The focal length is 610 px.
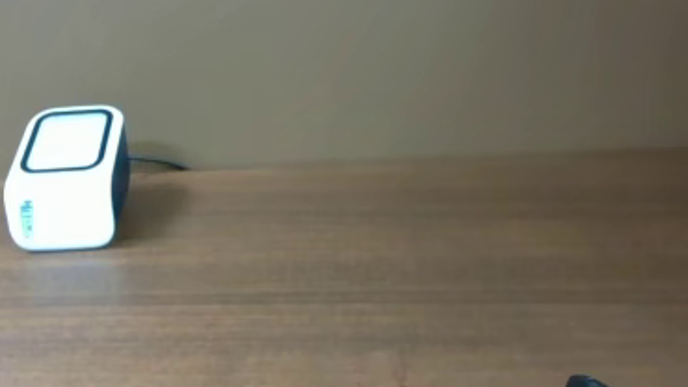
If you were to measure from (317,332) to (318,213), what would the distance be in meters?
0.164

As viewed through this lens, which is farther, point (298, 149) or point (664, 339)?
point (298, 149)

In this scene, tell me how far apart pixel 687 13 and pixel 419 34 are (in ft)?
0.844

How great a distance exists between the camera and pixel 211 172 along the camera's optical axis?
626 mm

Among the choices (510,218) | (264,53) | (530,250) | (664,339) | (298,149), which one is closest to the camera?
(664,339)

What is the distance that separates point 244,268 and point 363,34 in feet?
0.873

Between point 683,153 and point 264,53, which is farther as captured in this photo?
point 683,153

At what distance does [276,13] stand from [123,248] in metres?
0.263

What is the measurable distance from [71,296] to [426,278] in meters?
0.264

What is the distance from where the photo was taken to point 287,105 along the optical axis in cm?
61.6

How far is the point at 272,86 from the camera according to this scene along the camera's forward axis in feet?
1.986

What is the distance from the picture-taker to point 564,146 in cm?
67.1

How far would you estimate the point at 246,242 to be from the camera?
1.637 feet

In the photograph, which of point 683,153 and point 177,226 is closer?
point 177,226

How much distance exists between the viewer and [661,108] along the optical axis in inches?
26.11

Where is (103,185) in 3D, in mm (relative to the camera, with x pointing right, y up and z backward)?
(-196, 7, -469)

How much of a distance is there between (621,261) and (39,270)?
45.2 cm

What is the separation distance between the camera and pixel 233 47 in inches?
22.95

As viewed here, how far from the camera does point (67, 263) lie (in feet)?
1.541

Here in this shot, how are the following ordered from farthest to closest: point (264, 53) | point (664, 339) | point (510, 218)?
1. point (264, 53)
2. point (510, 218)
3. point (664, 339)

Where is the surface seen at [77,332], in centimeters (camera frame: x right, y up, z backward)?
(-18.2, -9.5, -39.4)

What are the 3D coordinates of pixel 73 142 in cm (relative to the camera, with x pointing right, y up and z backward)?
(-23.7, 4.5, -50.1)

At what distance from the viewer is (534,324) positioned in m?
0.412
